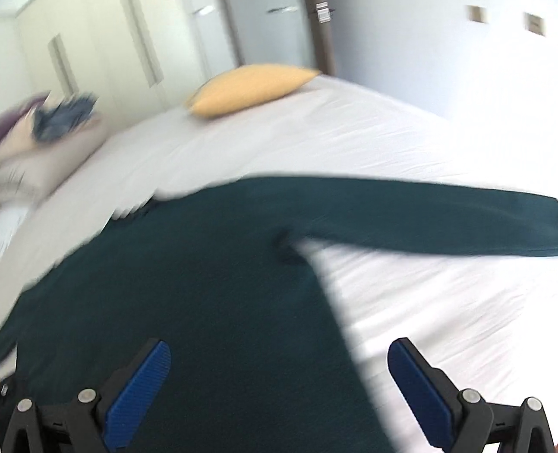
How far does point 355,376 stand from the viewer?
0.529 feet

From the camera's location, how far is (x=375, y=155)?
15.04 inches

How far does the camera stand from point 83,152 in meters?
1.125

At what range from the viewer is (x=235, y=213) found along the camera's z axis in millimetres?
328

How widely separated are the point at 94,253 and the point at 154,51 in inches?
81.28

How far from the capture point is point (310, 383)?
165mm

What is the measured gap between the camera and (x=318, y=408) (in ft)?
0.484

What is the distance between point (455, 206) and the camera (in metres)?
0.261

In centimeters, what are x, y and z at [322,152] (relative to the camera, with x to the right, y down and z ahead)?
(6.9, -12.0, 41.4)

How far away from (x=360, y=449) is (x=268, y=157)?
0.415 meters

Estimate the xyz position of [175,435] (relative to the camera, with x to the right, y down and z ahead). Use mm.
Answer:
(-77, 150, 137)

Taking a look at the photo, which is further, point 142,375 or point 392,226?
point 392,226

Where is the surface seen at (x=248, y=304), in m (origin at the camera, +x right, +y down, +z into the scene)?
(-0.027, 0.069, 0.227)

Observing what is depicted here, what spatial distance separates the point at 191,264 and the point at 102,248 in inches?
7.55

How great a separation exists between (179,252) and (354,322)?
209 millimetres

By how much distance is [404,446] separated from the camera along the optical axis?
11.2 centimetres

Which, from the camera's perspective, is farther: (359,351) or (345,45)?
(345,45)

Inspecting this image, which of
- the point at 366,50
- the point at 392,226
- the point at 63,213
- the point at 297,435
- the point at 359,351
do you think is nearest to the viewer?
the point at 297,435

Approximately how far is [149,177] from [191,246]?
327 mm

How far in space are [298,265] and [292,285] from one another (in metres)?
0.022

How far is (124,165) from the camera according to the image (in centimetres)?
69.7

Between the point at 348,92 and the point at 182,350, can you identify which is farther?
the point at 348,92

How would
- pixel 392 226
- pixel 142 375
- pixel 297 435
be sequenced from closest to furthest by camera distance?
pixel 142 375 < pixel 297 435 < pixel 392 226
